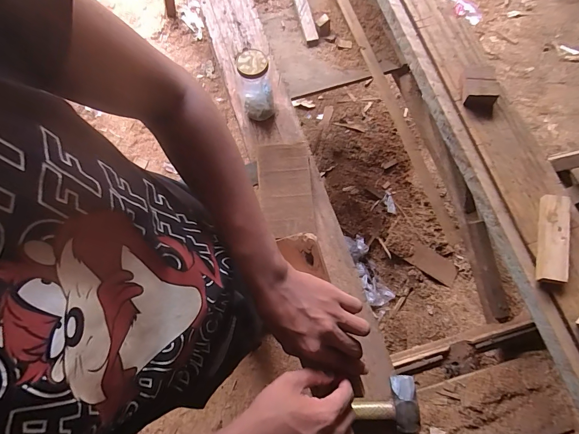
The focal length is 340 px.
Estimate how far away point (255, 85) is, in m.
0.70
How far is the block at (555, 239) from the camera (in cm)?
69.2
